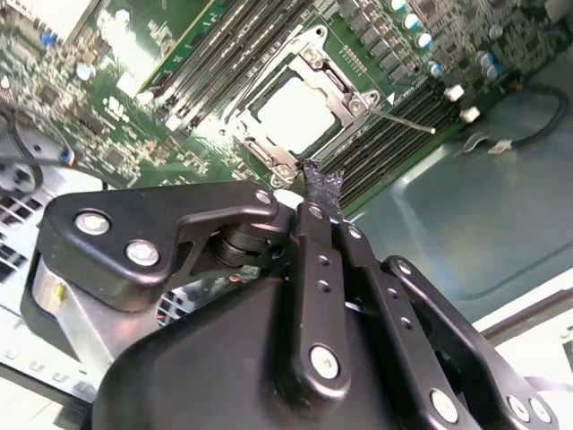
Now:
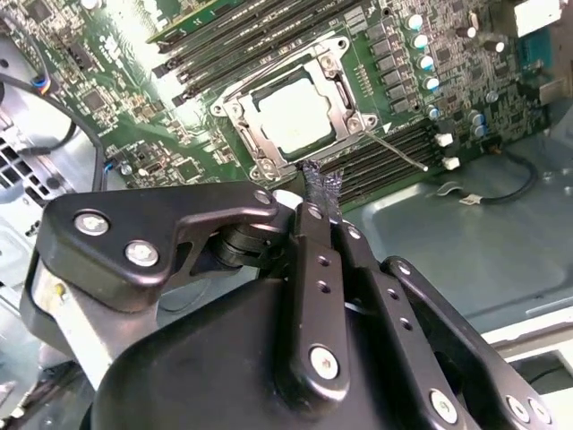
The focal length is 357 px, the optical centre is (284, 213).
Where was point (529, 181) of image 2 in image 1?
[559, 109]
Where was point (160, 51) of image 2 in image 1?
[155, 96]
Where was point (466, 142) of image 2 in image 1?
[482, 88]
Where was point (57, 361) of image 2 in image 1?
hidden
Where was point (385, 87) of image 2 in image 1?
[377, 59]
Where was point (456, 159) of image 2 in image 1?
[474, 109]
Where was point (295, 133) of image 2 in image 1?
[301, 133]
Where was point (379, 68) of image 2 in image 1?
[364, 43]
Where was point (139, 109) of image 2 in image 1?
[154, 153]
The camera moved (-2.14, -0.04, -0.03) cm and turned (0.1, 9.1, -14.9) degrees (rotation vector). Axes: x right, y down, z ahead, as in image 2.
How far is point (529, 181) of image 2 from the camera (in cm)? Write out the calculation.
Match in image 1: (559, 109)
Lens distortion: small
Corrected for the turn = (559, 109) rotated by (-0.1, -9.1, 14.9) degrees = (493, 180)
Parallax in x = 493 − 529 = -36 px
Pixels from centre = 493 − 284 = 209 px
Depth = (focal length × move right − pixels from centre × move ahead) ÷ parallax = (357 × (-2.14) − 209 × (-0.03)) ÷ (-36) = (-763.98 − (-6.27)) ÷ (-36) = -757.71 ÷ (-36) = 21.0 cm
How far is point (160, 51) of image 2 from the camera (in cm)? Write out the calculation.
Match in image 1: (155, 96)
Lens distortion: small
Corrected for the turn = (155, 96) rotated by (-0.1, -9.1, 14.9) degrees = (125, 50)
Parallax in x = 125 − 160 = -35 px
Pixels from centre = 125 − 284 = -159 px
Depth = (focal length × move right − pixels from centre × move ahead) ÷ parallax = (357 × (-2.14) − (-159) × (-0.03)) ÷ (-35) = (-763.98 − 4.77) ÷ (-35) = -768.75 ÷ (-35) = 22.0 cm
